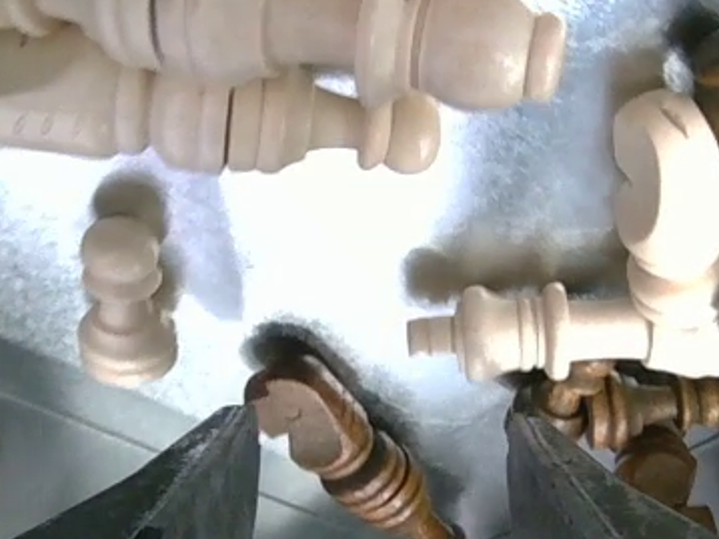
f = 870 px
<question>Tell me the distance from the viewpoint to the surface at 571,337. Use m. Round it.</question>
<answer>0.14 m</answer>
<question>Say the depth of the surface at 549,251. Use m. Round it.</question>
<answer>0.15 m</answer>
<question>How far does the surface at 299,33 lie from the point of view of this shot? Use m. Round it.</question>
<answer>0.09 m</answer>
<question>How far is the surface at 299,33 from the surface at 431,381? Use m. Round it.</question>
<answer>0.09 m</answer>
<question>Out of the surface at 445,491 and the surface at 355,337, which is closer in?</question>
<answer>The surface at 355,337</answer>
